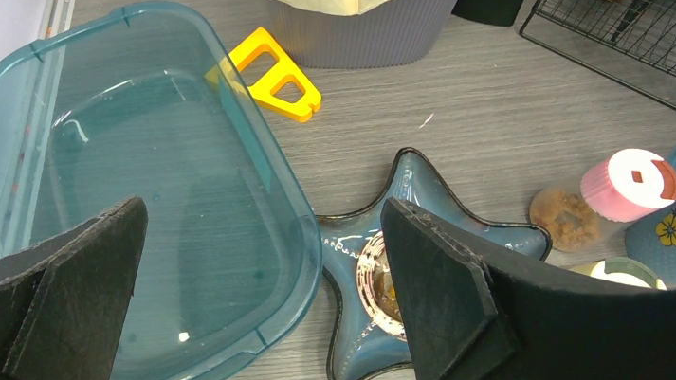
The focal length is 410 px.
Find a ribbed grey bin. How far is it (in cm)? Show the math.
Location: (382, 38)
Edge pixels: (278, 41), (450, 11)
Size in pixels = √((450 − 278)² + (41 − 11)²) = 175 px
Real size ≈ 18.7 cm
Distance = focal length × real size / size in pixels = 410 × 18.7 / 175 = 43.8 cm
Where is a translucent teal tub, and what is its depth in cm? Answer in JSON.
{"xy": [114, 116], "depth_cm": 47.6}
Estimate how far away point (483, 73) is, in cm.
46.5
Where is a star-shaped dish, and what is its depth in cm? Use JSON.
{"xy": [368, 351], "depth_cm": 33.2}
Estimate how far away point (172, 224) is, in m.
0.42
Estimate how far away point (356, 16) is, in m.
0.40
